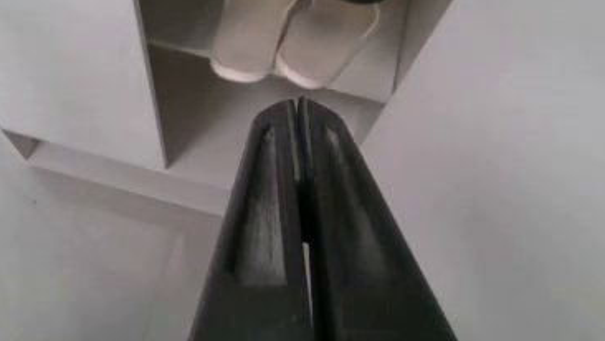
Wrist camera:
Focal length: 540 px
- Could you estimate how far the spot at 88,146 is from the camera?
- ~846 mm
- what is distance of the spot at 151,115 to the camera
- ~704 mm
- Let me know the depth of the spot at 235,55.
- ~612 mm
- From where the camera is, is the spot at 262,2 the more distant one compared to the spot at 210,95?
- no
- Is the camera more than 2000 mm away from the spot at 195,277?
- no
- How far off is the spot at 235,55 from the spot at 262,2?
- ~73 mm
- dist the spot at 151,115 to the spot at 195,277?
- ~331 mm
